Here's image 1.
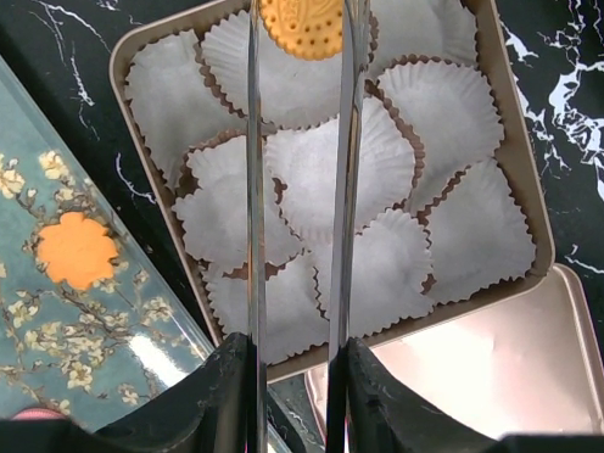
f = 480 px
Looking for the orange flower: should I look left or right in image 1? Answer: Left
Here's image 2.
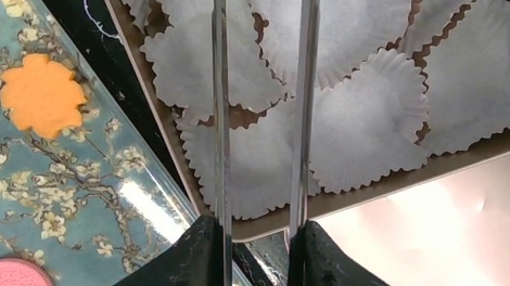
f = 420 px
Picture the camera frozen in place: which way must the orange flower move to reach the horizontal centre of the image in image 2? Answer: Right
